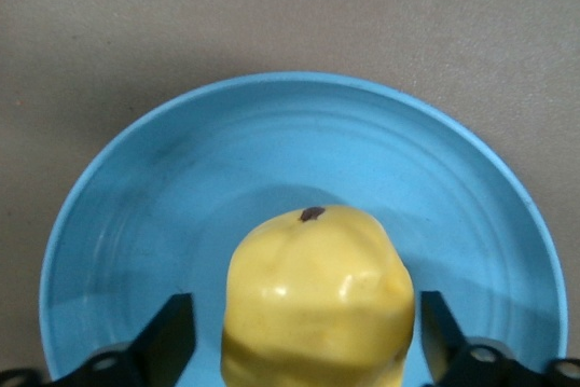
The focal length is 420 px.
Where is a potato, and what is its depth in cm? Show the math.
Position in the image: (319, 320)
Edge pixels: (224, 313), (414, 313)
Apparent size = 414 - 224 = 190 px
Physical size ≈ 5.9 cm
Depth = focal length · physical size / apparent size = 420 · 5.9 / 190 = 13.0 cm
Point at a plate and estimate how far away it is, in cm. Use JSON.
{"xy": [140, 216], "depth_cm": 15.9}
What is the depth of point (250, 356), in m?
0.123
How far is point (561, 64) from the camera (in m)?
0.157
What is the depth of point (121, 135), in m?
0.142
